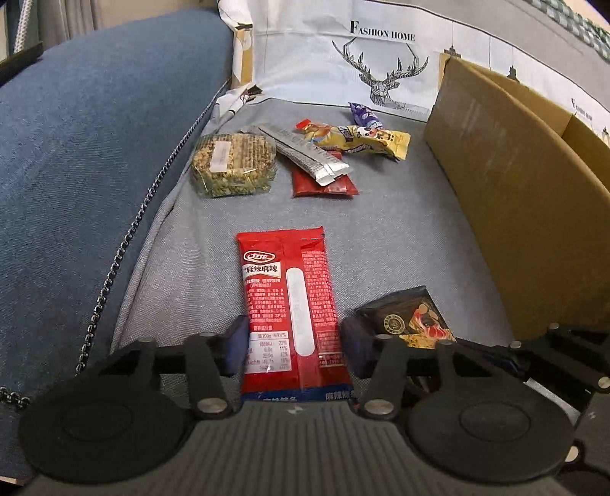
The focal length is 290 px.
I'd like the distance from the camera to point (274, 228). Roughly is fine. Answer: 22 centimetres
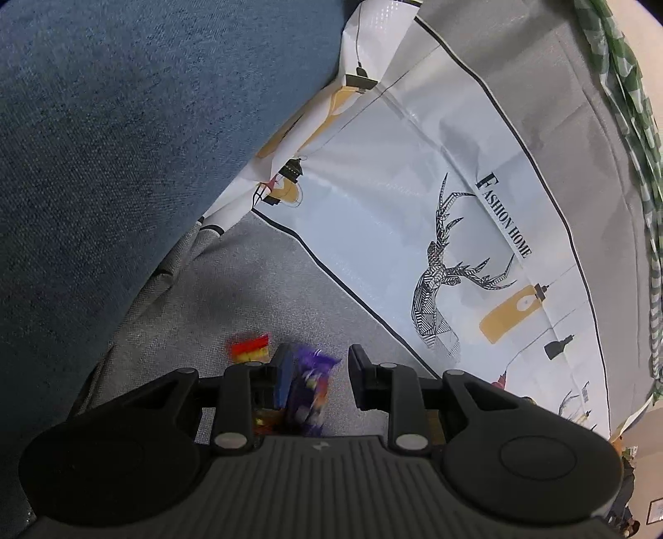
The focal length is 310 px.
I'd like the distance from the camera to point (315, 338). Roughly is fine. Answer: 25 centimetres
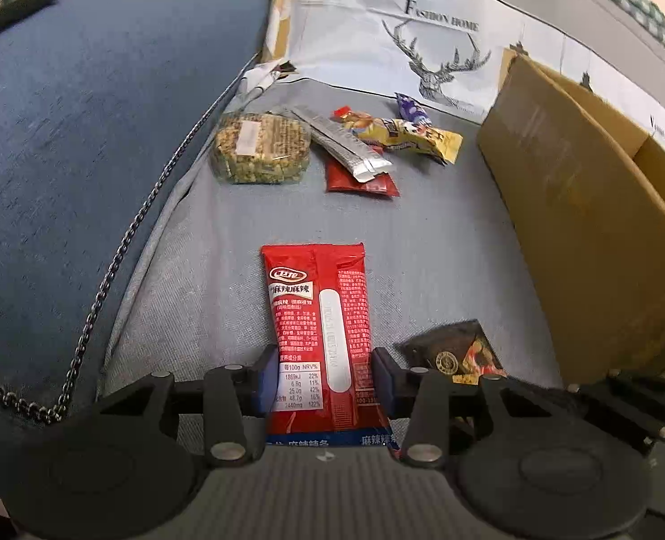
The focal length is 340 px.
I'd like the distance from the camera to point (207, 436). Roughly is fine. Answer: 6 centimetres
